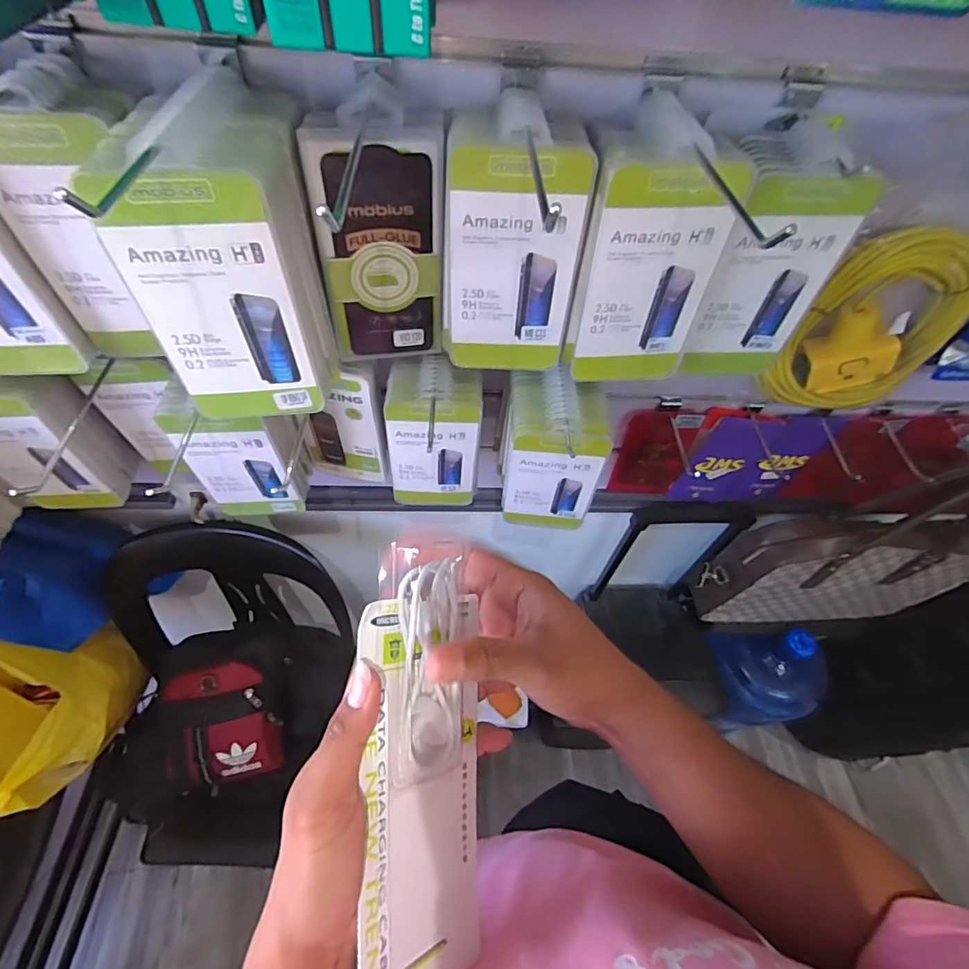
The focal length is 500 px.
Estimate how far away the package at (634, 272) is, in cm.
35.7
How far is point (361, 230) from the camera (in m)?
0.359
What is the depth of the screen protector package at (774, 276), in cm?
37.1
